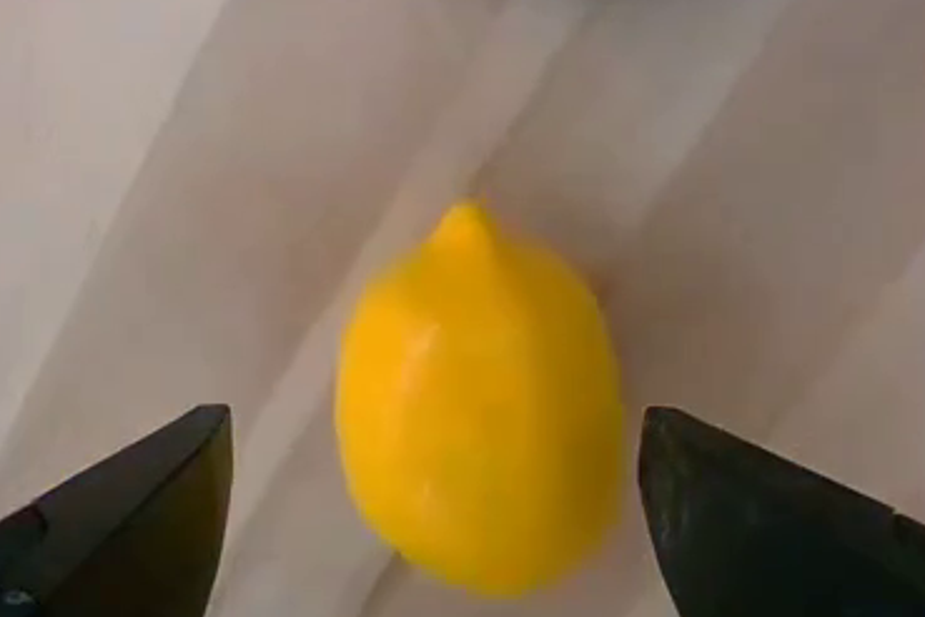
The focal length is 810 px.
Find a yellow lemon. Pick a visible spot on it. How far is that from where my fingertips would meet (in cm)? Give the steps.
Where the fingertips would meet: pixel (443, 443), depth ≈ 11.0 cm
Yellow lemon: pixel (480, 432), depth ≈ 12.8 cm
Forward = object depth − fingertip depth = 12.8 − 11.0 = 1.8 cm
Right of the fingertips ≈ 0.8 cm
Down from the fingertips ≈ 0.2 cm
Total distance = √(forward² + right² + down²) = √(1.8² + 0.8² + 0.2²) = 2.0 cm
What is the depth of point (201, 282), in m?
0.17
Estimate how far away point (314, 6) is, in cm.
16.0
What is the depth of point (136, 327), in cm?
17.9
